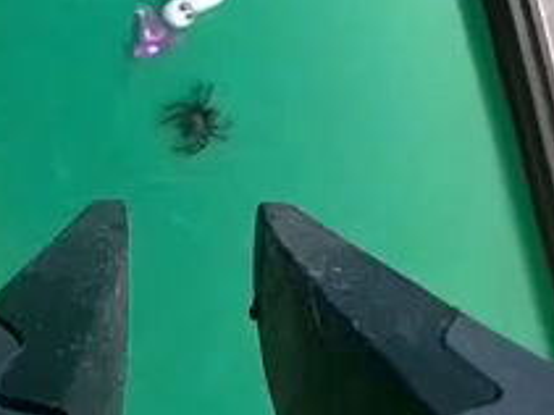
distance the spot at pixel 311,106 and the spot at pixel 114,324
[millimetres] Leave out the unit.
334
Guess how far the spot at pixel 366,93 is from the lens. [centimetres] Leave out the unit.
42.5
